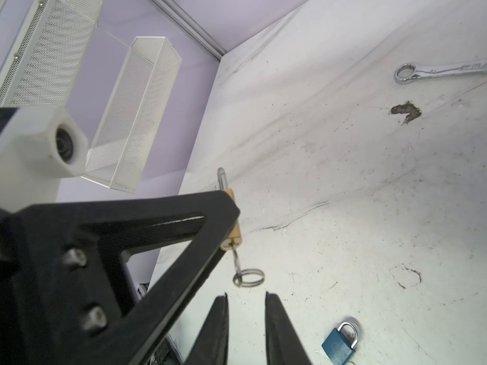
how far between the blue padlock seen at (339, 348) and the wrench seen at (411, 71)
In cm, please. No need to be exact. About 30 cm
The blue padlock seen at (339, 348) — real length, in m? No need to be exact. About 0.04 m
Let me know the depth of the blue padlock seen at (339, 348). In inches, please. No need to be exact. About 8 in
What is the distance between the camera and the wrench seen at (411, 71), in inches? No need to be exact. About 10 in
